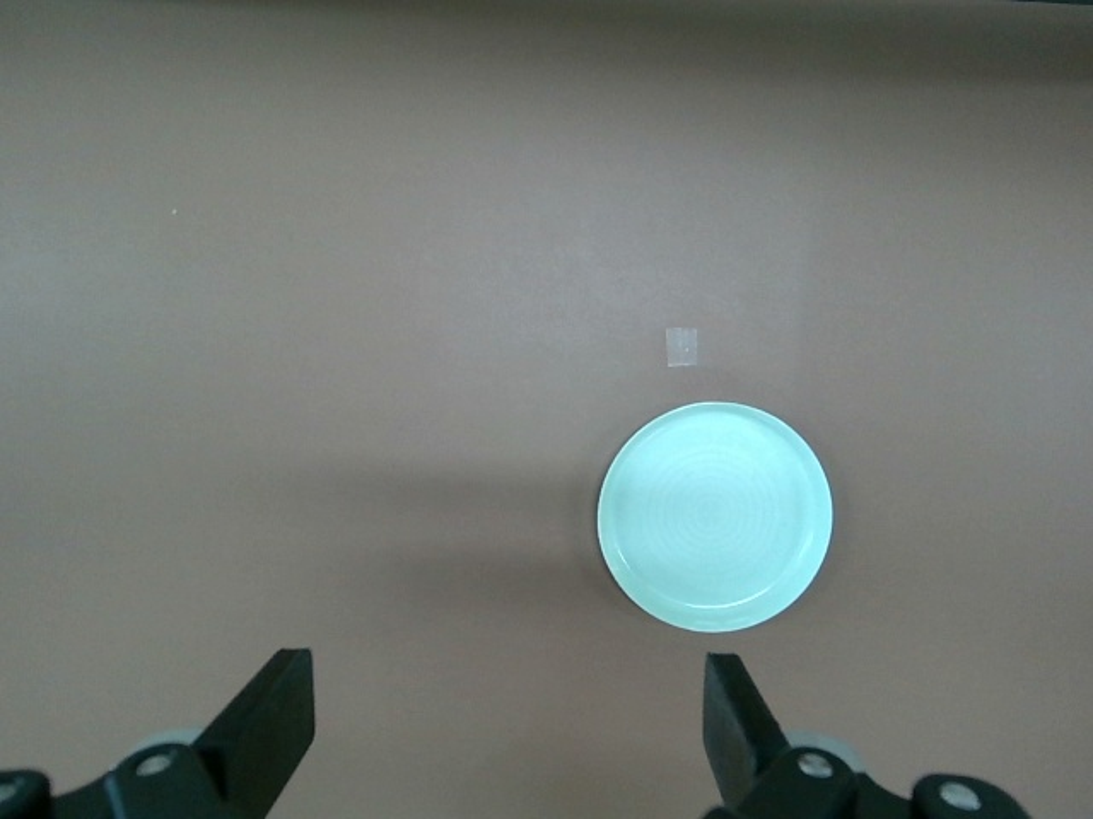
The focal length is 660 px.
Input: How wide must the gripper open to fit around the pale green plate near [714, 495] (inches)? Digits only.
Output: 7.3
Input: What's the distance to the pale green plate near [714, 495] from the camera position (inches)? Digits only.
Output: 21.0
